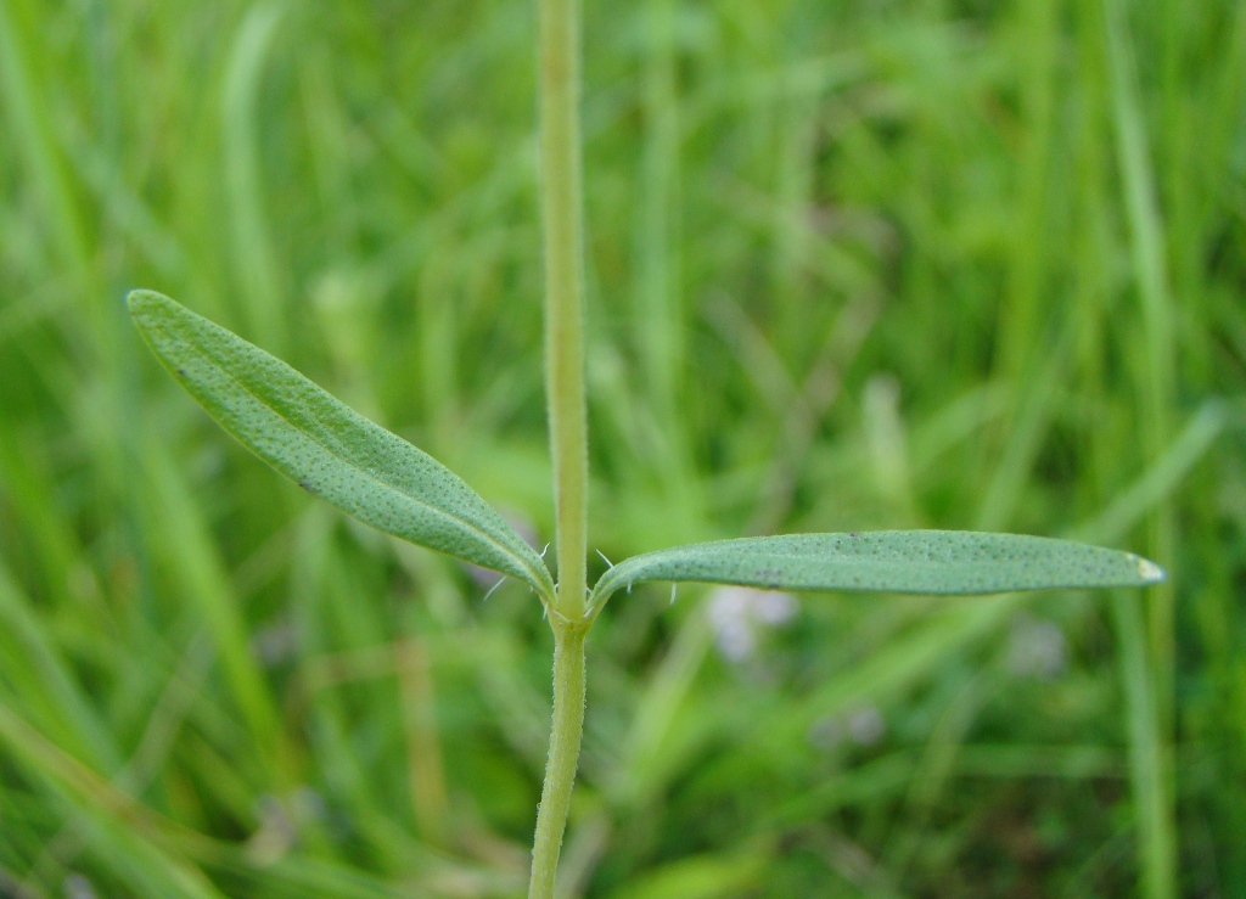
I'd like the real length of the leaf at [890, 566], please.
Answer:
about 1.4 centimeters
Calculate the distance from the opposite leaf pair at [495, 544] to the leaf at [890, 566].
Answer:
about 1.0 centimeters
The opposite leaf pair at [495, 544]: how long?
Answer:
about 2.6 centimeters
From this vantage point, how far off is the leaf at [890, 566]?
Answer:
about 4.2 centimeters
